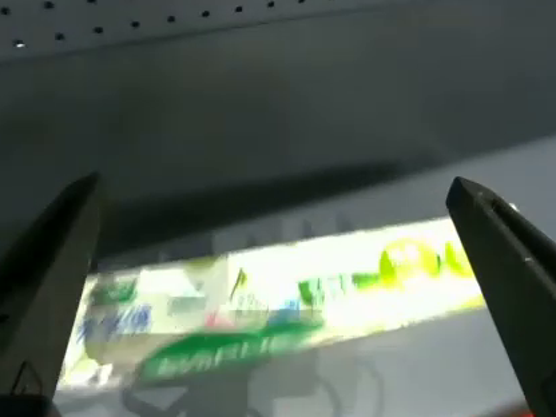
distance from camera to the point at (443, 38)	34 cm
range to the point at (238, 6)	30 cm
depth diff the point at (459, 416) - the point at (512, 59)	-13 cm
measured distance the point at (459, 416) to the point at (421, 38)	26 cm
